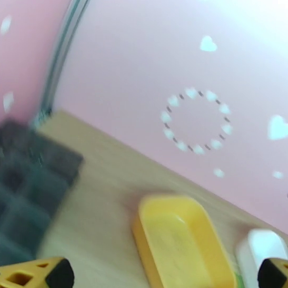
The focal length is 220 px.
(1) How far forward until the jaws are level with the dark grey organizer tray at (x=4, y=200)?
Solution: 0.153 metres
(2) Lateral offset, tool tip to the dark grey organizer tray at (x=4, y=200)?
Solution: left by 0.243 metres
